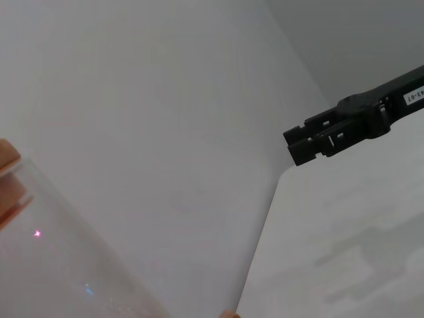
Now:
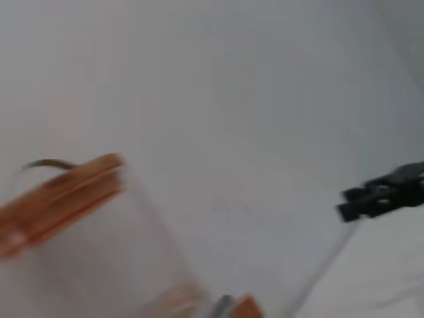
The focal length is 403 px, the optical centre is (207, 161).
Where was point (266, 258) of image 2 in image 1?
[204, 254]
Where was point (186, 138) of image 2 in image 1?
[83, 120]
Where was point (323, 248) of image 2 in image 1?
[254, 227]
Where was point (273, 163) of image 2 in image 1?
[190, 141]
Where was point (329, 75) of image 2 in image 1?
[222, 38]
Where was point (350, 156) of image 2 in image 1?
[257, 123]
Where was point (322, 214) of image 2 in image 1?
[247, 191]
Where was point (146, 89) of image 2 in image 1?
[13, 55]
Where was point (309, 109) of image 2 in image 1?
[211, 76]
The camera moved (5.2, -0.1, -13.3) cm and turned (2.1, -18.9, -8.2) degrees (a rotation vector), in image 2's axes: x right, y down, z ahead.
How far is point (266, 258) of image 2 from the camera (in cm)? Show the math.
Match in image 1: (204, 254)
Lens distortion: small
Without the rotation = (204, 254) rotated by (-2.1, 18.9, 8.2) degrees = (326, 283)
Disparity in x = 326 - 266 = 60 px
Pixels from centre = 326 - 207 = 119 px
Depth = (focal length * move right - pixels from centre * move ahead) / disparity = (403 * 5.2 - 119 * (-13.3)) / 60 = (2095.6 - (-1582.7)) / 60 = 3678.3 / 60 = 61.3 cm
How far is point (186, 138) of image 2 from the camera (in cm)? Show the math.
Match in image 1: (83, 120)
Lens distortion: small
Without the rotation = (83, 120) rotated by (-2.1, 18.9, 8.2) degrees = (225, 129)
Disparity in x = 225 - 186 = 39 px
Pixels from centre = 225 - 207 = 18 px
Depth = (focal length * move right - pixels from centre * move ahead) / disparity = (403 * 5.2 - 18 * (-13.3)) / 39 = (2095.6 - (-239.4)) / 39 = 2335 / 39 = 59.9 cm
